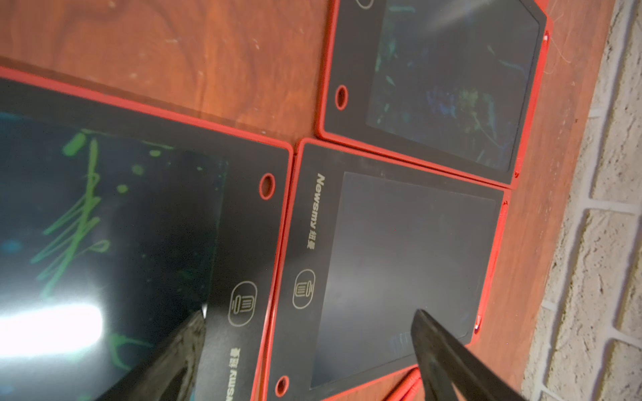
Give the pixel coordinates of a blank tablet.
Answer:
(400, 260)

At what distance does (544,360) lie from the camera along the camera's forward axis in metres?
0.375

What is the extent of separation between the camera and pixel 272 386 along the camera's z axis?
0.119 metres

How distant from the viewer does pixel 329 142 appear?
11.5 centimetres

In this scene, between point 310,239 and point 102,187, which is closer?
point 102,187

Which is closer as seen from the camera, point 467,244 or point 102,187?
point 102,187

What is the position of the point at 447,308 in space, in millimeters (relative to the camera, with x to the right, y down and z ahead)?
(120, 91, 200)

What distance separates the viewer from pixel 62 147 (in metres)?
0.070

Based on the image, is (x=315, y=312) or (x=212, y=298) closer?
(x=212, y=298)

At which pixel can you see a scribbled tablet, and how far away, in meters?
(121, 208), 0.079 meters

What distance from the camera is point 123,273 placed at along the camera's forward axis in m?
0.082

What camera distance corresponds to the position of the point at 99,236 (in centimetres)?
7.6

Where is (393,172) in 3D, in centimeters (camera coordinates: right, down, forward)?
(5.0, -1.5, 14.1)

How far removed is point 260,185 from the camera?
0.101 meters

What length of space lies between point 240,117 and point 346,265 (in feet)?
0.306

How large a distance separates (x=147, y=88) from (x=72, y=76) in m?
0.019

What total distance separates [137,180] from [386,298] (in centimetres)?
15.4

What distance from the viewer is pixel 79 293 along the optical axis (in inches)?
2.99

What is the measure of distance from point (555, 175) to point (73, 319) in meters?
0.478
